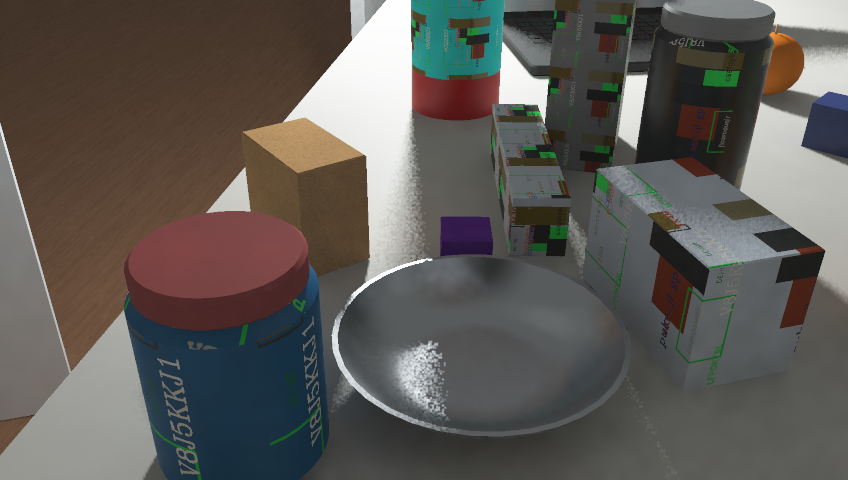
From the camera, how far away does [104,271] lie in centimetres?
201.7

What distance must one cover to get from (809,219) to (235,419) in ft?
1.50

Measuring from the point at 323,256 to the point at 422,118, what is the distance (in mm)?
288

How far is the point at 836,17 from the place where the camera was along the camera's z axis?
1098 millimetres

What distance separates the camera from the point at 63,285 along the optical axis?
1.96 m

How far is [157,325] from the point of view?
0.992ft

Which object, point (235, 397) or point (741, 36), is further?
point (741, 36)

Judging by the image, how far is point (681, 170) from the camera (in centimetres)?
46.6

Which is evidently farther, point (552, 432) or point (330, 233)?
point (330, 233)

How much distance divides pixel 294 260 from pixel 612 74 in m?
0.38

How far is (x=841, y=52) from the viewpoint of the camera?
95.0 centimetres

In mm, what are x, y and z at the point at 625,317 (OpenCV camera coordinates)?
(119, 46, 458)

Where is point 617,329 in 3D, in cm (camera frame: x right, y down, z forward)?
(10.3, 4.8, 41.5)

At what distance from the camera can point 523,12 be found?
40.84 inches

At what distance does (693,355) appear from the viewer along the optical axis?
1.304ft

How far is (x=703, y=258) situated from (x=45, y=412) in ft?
1.11

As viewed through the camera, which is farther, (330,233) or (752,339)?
(330,233)
